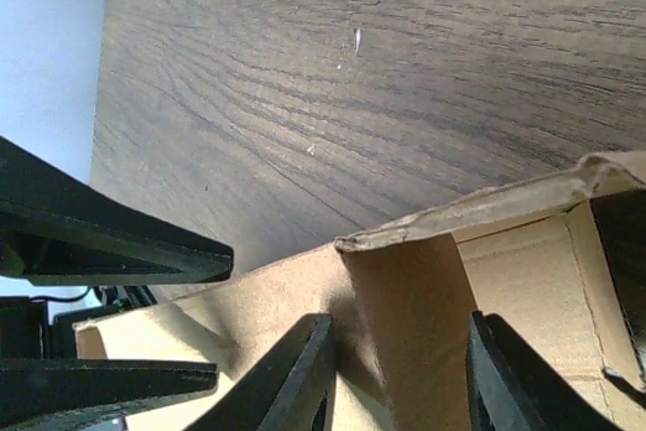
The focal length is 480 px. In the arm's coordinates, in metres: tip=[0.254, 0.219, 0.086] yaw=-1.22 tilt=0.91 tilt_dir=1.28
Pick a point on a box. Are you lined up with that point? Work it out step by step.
Box: pixel (639, 266)
Where the gripper would land if lowered vertically: (401, 341)
Offset right in the picture ≈ 0.017 m
Offset up in the picture ≈ 0.009 m
Picture right, in the arm's axes = (cos(yaw), sin(yaw)) = (cos(-1.22), sin(-1.22)) = (0.344, -0.939)
Picture up, in the arm's axes = (-sin(yaw), cos(yaw)) = (0.939, 0.344)
Move = offset right × picture right + offset up × picture up = 0.017 × (0.344, -0.939) + 0.009 × (0.939, 0.344) = (0.014, -0.013) m
Target = tip + move = (0.254, 0.219) + (0.014, -0.013) = (0.268, 0.206) m
Distance to move = √(0.014² + (-0.013)²) = 0.019 m
Lined up (within 0.02 m)? 0.019 < 0.02, so yes
